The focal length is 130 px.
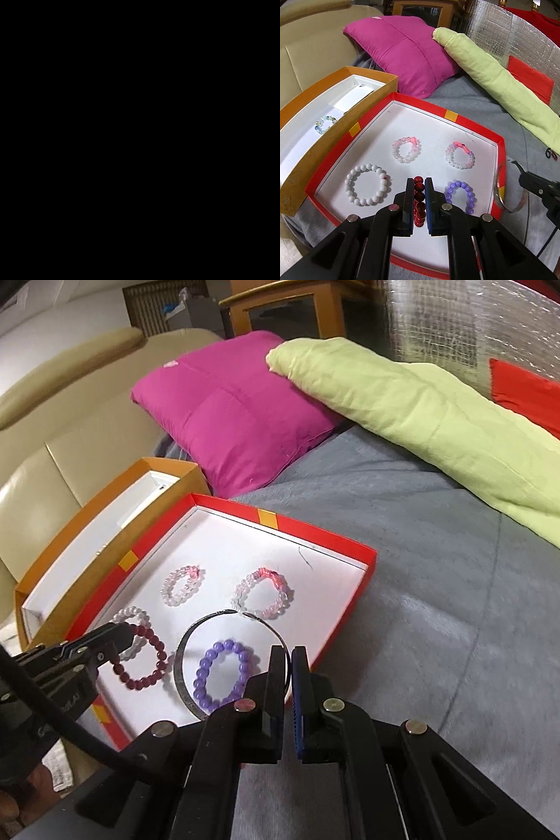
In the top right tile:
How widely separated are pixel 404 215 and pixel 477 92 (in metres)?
0.47

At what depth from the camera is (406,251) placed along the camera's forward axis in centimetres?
12.5

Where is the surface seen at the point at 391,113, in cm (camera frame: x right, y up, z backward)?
(-6.2, 5.9, -28.1)

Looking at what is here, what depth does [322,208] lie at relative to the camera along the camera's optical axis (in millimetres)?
129

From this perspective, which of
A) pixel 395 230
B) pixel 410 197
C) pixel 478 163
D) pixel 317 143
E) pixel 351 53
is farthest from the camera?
pixel 351 53

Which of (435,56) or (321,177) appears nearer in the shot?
(321,177)

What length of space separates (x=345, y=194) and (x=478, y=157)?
0.24m

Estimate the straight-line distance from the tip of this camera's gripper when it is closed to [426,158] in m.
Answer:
0.09

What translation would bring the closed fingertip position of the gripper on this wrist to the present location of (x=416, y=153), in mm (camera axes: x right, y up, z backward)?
(-3, 19, -93)

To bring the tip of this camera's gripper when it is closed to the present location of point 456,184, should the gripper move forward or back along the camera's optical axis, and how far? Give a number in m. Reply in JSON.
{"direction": "forward", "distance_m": 0.059}

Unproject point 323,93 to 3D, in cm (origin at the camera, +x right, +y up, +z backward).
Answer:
(-23.4, 11.8, -24.7)

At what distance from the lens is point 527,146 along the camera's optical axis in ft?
1.00

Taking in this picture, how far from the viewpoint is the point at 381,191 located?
0.558 feet

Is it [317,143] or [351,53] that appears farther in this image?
[351,53]

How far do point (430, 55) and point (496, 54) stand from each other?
0.75 meters

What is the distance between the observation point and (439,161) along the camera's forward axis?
0.22 meters

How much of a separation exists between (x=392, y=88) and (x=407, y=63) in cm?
9.3

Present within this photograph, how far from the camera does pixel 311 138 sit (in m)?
0.21

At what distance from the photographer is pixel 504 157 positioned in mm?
209

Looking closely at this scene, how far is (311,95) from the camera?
247 mm

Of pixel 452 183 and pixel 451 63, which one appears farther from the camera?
pixel 451 63

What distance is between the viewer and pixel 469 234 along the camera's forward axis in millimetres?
49

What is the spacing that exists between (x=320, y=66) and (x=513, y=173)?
595 millimetres

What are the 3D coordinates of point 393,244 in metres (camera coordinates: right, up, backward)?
(-0.034, -0.134, -0.130)

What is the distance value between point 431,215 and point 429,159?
0.15 m

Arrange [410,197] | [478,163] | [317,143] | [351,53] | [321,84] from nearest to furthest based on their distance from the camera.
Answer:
1. [410,197]
2. [317,143]
3. [478,163]
4. [321,84]
5. [351,53]

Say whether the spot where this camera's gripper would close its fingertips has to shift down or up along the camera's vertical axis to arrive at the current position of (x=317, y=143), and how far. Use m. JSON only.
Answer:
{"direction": "up", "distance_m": 0.040}
